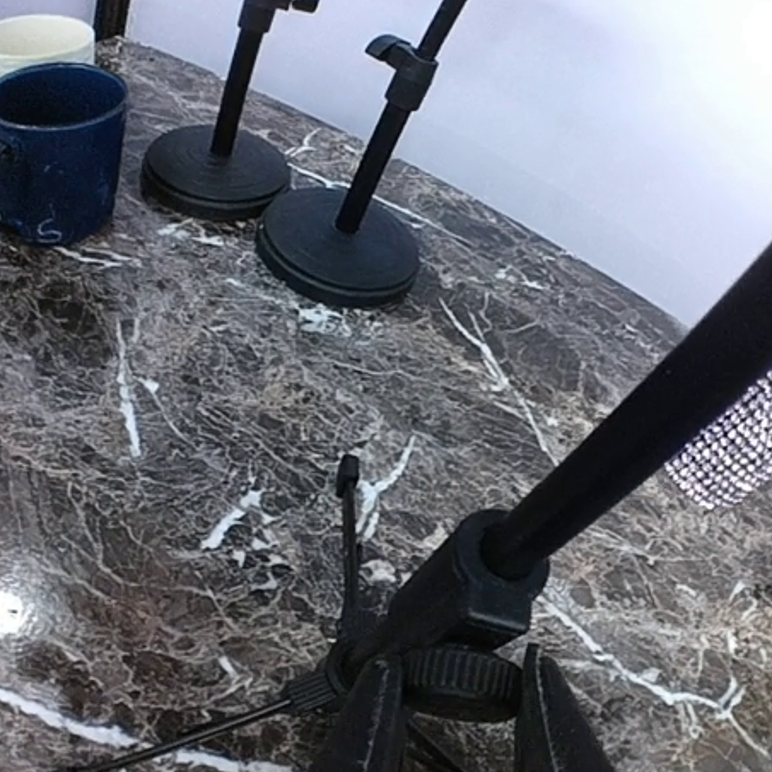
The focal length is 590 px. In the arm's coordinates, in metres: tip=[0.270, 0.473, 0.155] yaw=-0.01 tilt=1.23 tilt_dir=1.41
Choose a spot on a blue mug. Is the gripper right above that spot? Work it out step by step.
Blue mug: at (48, 144)
Going straight down, the gripper lands at: (459, 683)
Gap right in the image ≈ -0.199 m
Gap up in the image ≈ 0.220 m
Image right, in the arm's axes = (cos(yaw), sin(yaw)) = (cos(-0.01), sin(-0.01)) = (1.000, -0.010)
Image up, in the arm's axes = (-sin(yaw), cos(yaw)) = (0.010, 1.000)
Move = gap right * image right + gap up * image up = -0.199 * (1.000, -0.010) + 0.220 * (0.010, 1.000) = (-0.197, 0.222) m
New position = tip + move = (0.270, 0.473) + (-0.197, 0.222) = (0.073, 0.695) m
Distance to move = sqrt((-0.197)^2 + 0.222^2) = 0.297 m
Lined up (within 0.02 m)? 0.297 >= 0.02, so no
